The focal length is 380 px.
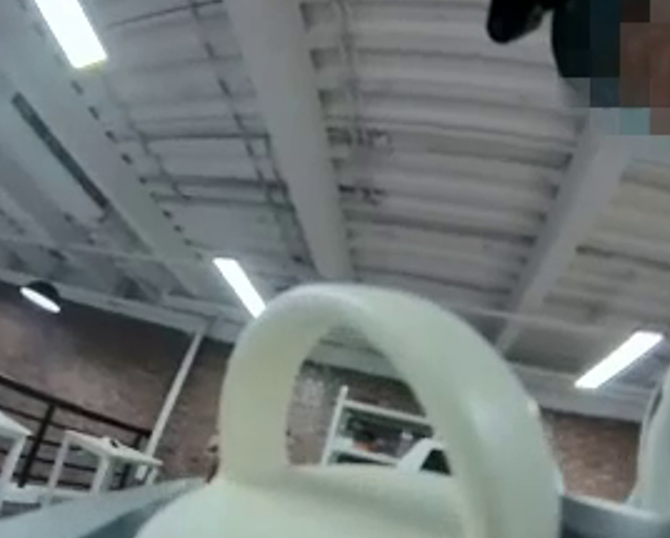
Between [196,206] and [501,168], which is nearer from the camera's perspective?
[501,168]

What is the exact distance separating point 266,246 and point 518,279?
2195 millimetres

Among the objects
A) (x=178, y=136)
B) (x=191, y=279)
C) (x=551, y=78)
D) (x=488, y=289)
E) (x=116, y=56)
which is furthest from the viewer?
(x=191, y=279)

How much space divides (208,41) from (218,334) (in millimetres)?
3407

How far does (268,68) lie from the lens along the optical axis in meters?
1.527

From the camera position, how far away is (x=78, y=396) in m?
4.009

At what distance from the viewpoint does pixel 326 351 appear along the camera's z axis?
4.236 metres

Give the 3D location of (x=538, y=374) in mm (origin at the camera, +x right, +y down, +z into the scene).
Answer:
(2069, 1037, 3459)

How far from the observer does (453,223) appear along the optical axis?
2545 millimetres

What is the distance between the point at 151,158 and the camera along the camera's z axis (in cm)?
276.3

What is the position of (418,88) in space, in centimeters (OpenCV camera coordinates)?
(42.1, -90.9, 179.6)

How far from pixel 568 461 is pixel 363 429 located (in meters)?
2.170

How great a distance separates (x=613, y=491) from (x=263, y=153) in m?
4.497

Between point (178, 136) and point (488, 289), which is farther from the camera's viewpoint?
point (488, 289)

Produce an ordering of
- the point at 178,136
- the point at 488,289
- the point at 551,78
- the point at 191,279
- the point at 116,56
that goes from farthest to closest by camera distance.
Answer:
1. the point at 191,279
2. the point at 488,289
3. the point at 178,136
4. the point at 116,56
5. the point at 551,78

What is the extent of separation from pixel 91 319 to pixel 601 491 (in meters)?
6.518

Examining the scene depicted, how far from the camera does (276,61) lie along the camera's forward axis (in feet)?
5.092

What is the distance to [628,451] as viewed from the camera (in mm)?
3152

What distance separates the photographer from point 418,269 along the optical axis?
3.107 m

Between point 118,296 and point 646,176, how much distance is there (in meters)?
5.434

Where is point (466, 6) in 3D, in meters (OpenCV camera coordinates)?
(0.556, -1.120, 1.396)

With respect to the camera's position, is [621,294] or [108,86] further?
[621,294]

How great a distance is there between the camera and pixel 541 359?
363.0 centimetres
